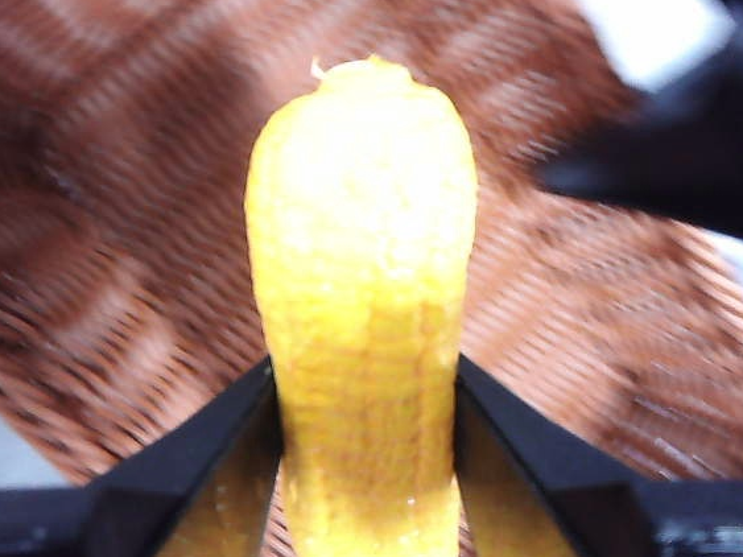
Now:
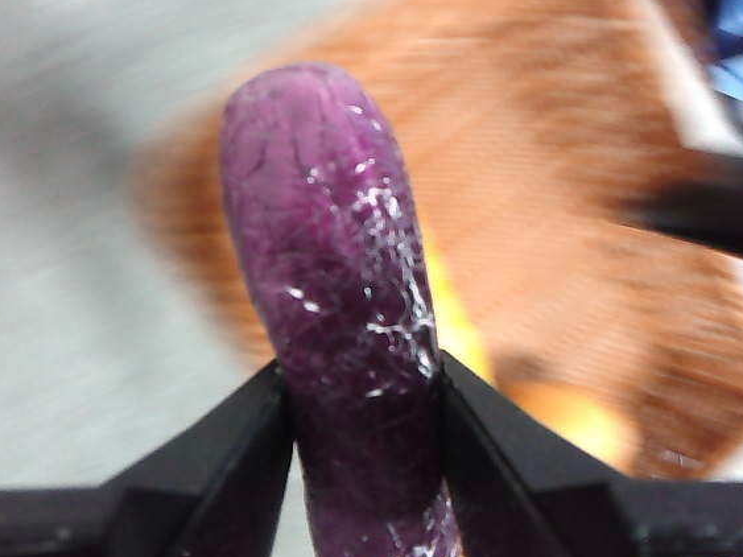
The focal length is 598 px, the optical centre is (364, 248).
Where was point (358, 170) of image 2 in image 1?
moved
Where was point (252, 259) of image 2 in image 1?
moved
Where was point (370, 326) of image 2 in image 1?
moved
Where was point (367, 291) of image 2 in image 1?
moved
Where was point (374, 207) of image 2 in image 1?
moved
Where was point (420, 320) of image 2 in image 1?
moved
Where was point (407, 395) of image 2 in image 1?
moved
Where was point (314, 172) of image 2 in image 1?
moved
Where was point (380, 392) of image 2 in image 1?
moved
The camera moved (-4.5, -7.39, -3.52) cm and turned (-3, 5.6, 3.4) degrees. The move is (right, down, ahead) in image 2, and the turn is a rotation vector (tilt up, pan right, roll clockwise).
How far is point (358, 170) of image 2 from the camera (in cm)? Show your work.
Same point in image 1: it moved, so can't triangulate
Depth by eye ≈ 10.1 cm
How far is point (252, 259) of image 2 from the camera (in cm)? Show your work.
Same point in image 1: it moved, so can't triangulate
Depth by eye ≈ 10.5 cm
